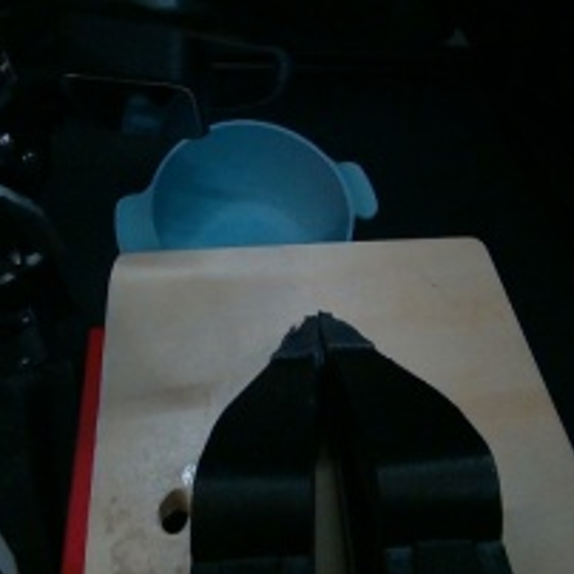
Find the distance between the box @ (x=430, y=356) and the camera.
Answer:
0.160 m
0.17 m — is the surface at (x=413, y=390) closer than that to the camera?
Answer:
yes
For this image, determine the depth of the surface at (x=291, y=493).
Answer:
0.072 m
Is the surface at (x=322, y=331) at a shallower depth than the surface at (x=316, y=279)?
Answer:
yes
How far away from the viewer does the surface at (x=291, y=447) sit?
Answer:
0.079 m
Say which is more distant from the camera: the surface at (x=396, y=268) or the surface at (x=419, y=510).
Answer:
the surface at (x=396, y=268)
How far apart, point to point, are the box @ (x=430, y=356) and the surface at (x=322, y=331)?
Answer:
0.055 m
